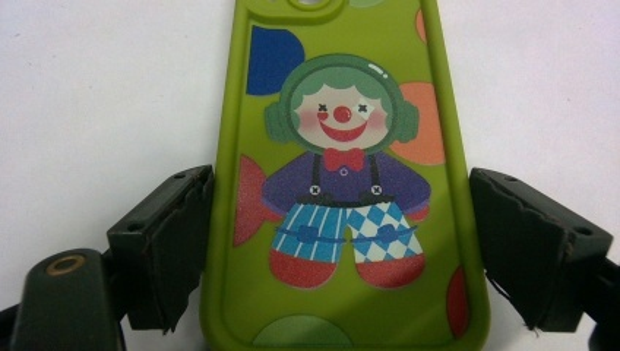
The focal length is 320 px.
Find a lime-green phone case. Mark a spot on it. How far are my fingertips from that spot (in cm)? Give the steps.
Where the fingertips would meet: pixel (337, 197), depth ≈ 11.4 cm
Lime-green phone case: pixel (342, 269), depth ≈ 8.0 cm
Ahead = object depth - fingertip depth = 8.0 - 11.4 = -3.4 cm
Right of the fingertips ≈ -0.1 cm
Down from the fingertips ≈ 1.6 cm
Distance = √(ahead² + right² + down²) = √((-3.4)² + (-0.1)² + 1.6²) = 3.8 cm
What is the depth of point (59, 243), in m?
0.098
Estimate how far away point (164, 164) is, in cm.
10.7
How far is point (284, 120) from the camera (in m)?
0.093
